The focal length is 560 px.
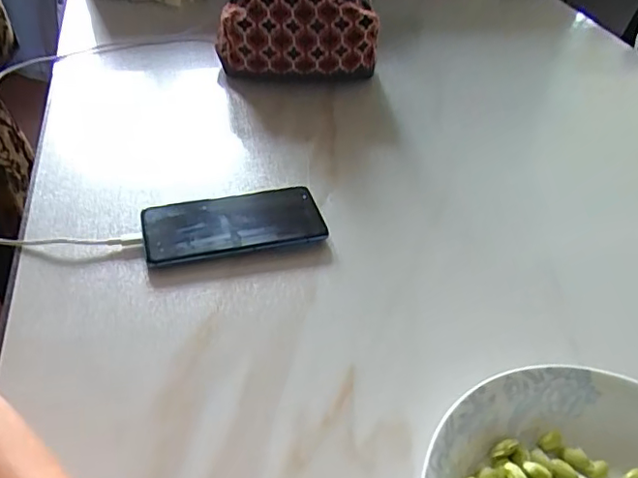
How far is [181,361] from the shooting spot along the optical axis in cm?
37.2

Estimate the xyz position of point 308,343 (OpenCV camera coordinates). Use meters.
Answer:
(-0.008, 0.072, 0.394)

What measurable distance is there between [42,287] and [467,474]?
312 mm

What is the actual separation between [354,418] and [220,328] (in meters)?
0.111

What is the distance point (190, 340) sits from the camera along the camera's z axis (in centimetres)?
38.5

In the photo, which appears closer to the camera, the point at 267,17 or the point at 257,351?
the point at 257,351

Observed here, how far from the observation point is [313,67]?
668 millimetres

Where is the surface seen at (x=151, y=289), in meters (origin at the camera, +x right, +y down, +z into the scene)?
(-0.123, 0.037, 0.410)

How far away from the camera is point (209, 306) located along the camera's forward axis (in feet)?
1.332

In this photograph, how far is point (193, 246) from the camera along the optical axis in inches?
17.26

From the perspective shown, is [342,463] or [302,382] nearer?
[342,463]

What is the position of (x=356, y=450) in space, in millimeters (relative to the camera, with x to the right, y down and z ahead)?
(22, 126, 341)

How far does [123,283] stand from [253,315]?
100mm

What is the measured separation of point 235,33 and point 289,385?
1.413 feet

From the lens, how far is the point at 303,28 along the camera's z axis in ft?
2.073

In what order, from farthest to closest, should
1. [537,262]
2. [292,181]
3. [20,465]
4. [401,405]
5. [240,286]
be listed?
[292,181], [537,262], [240,286], [401,405], [20,465]

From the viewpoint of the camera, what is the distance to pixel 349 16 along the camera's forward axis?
0.642m

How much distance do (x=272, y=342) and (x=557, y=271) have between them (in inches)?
9.43

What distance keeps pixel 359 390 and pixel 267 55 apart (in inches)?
16.65

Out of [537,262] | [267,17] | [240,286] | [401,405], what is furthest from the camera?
[267,17]

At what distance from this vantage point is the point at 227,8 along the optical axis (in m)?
0.639

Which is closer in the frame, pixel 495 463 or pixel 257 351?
pixel 495 463

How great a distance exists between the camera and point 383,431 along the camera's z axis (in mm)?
350
